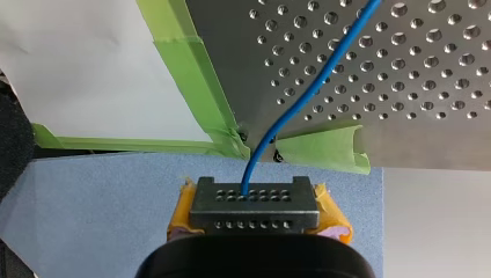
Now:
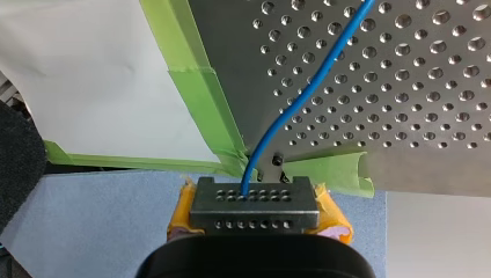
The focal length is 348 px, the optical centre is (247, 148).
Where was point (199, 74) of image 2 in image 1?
[186, 44]
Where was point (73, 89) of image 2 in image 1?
[57, 67]
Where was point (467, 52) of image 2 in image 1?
[467, 11]
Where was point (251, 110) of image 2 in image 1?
[242, 83]
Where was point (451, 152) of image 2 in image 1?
[450, 123]
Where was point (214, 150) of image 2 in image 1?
[205, 128]
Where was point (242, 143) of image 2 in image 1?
[234, 119]
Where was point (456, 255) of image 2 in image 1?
[454, 234]
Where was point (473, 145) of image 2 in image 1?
[472, 114]
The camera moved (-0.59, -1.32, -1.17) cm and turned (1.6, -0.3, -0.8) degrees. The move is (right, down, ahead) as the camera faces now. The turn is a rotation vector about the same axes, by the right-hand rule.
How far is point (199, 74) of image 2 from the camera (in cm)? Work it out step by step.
Match in image 1: (186, 44)
Lens distortion: small
Without the rotation = (186, 44) rotated by (-1.6, 0.3, 0.8) degrees = (190, 54)
Shift in y = 54 - 74 = -20 px
Pixels from centre = 54 - 148 = -94 px
Depth = (focal length · move down - pixels from centre · move ahead) / shift = (348 · (-1.32) - (-94) · (-1.17)) / (-20) = (-459.36 - 109.98) / (-20) = -569.34 / (-20) = 28.5 cm
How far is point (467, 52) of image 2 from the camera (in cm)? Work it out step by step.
Match in image 1: (467, 11)
Lens distortion: small
Without the rotation = (467, 11) rotated by (-1.6, 0.3, 0.8) degrees = (469, 25)
Shift in y = 25 - 52 = -27 px
Pixels from centre = 25 - 148 = -123 px
Depth = (focal length · move down - pixels from centre · move ahead) / shift = (348 · (-1.32) - (-123) · (-1.17)) / (-27) = (-459.36 - 143.91) / (-27) = -603.27 / (-27) = 22.3 cm
